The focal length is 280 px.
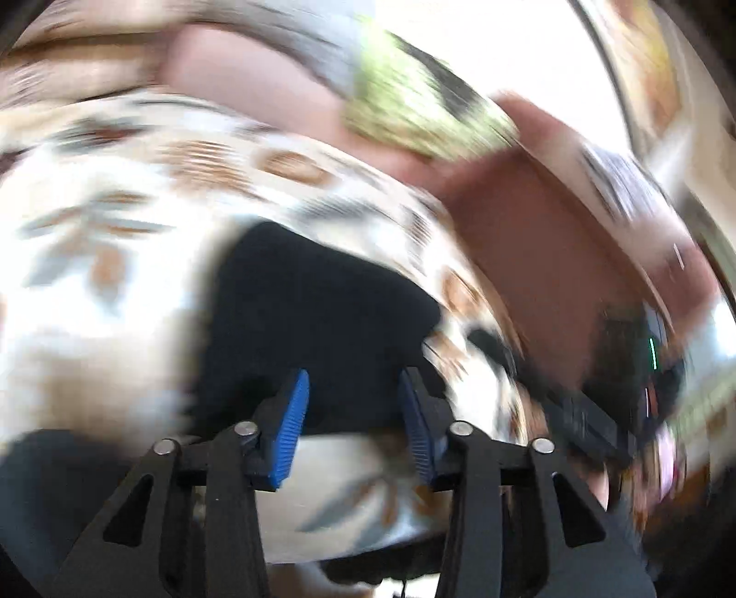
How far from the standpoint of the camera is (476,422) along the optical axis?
0.30 m

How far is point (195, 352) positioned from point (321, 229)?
23.6 cm

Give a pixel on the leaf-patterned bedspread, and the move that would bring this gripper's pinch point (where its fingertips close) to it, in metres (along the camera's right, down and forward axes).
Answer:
(115, 239), offset (-0.197, -0.085, 0.038)

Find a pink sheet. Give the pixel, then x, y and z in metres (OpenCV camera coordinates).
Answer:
(239, 74), at (-0.245, -0.489, 0.429)

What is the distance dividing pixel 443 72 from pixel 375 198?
43.9 centimetres

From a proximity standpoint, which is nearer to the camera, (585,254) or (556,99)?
(585,254)

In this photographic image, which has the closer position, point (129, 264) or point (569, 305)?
point (129, 264)

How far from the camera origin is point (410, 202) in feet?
2.11

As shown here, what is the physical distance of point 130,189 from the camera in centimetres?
19.8

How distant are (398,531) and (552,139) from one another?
899 mm

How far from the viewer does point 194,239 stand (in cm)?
22.1

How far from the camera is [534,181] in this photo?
0.63 m

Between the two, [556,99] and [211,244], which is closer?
[211,244]

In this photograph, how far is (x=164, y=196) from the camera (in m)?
0.23

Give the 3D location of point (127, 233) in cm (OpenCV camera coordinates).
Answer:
(-19.2, -5.7, 17.9)

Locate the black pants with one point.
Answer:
(313, 313)

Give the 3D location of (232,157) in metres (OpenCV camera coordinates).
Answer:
(-0.170, -0.202, 0.335)

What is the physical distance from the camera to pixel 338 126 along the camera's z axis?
0.57 metres

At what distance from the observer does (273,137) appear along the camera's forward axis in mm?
461

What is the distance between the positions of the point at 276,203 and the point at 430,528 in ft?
1.34
